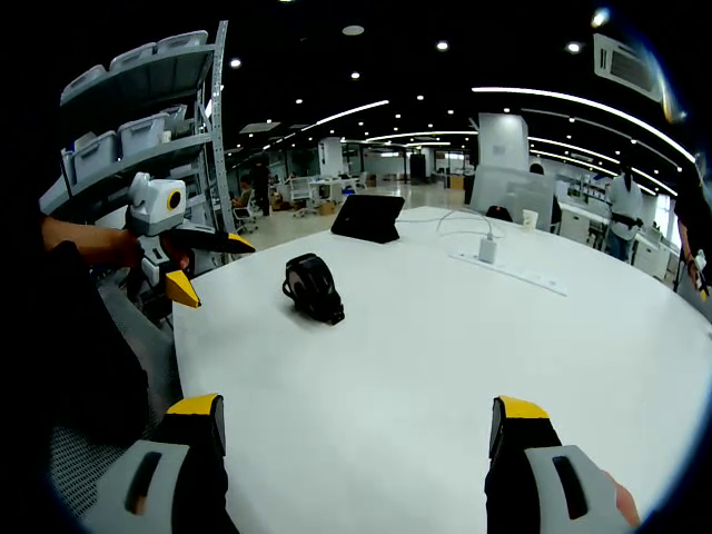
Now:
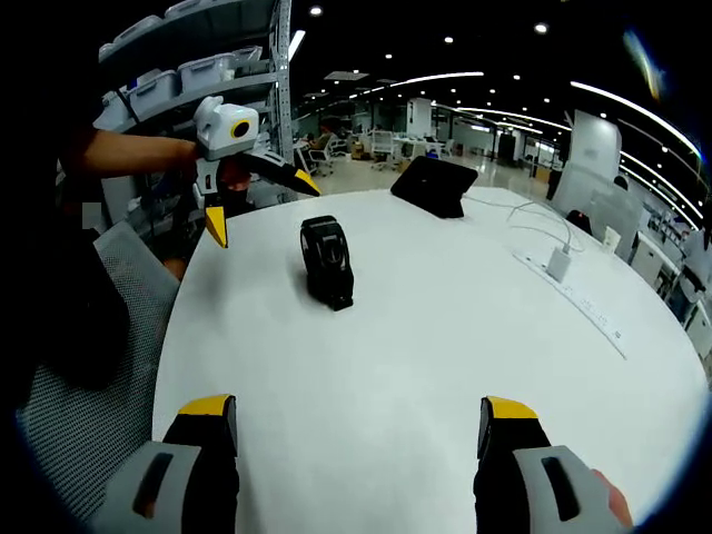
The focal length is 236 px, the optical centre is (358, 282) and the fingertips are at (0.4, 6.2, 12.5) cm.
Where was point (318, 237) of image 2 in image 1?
[308, 270]
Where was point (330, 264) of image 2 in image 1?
[323, 288]
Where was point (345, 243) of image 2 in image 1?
[328, 271]
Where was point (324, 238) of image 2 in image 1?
[314, 269]
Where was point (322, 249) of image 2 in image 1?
[314, 278]
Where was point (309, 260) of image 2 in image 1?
[301, 292]
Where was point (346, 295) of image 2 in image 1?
[338, 310]
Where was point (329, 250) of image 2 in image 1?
[321, 277]
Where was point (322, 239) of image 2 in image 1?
[312, 271]
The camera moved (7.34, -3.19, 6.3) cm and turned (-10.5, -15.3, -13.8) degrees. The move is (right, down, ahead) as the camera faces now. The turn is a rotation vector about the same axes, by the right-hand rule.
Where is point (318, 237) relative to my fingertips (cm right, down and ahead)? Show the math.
In image 1: (308, 270)
Lens distortion: small
Without the rotation = (308, 270) rotated by (10.5, 15.3, 13.8) degrees = (380, 222)
Shift in x = 380 - 318 = 62 px
Pixels from centre = 380 - 358 = 22 px
Depth = (focal length * move right - pixels from centre * move ahead) / shift = (236 * 7.34 - 22 * 6.3) / 62 = (1732.24 - 138.6) / 62 = 1593.64 / 62 = 25.7 cm
Right of the camera ~ -4.5 cm
Down from the camera ~ -5.0 cm
From the fingertips = (right, down, depth) - fingertips = (-4.5, -5.0, 25.7) - (0.4, 6.2, 12.5) = (-4.9, -11.2, 13.2) cm
Would the fingertips close on that exact spot? no
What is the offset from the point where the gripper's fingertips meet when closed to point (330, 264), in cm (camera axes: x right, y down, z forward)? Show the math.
In image 1: (323, 288)
Lens distortion: small
Without the rotation = (323, 288) rotated by (10.5, 15.3, 13.8) degrees = (391, 244)
Shift in x = 391 - 330 = 61 px
Pixels from centre = 391 - 358 = 33 px
Depth = (focal length * move right - pixels from centre * move ahead) / shift = (236 * 7.34 - 33 * 6.3) / 61 = (1732.24 - 207.9) / 61 = 1524.34 / 61 = 25.0 cm
Right of the camera = (x - centre x) * depth / focal length = (330 - 358) * 25.0 / 236 = -3.0 cm
Down from the camera = (y - centre y) * depth / focal length = (264 - 282) * 25.0 / 236 = -1.9 cm
From the fingertips = (right, down, depth) - fingertips = (-3.0, -1.9, 25.0) - (0.4, 6.2, 12.5) = (-3.4, -8.1, 12.5) cm
Would the fingertips close on that exact spot? no
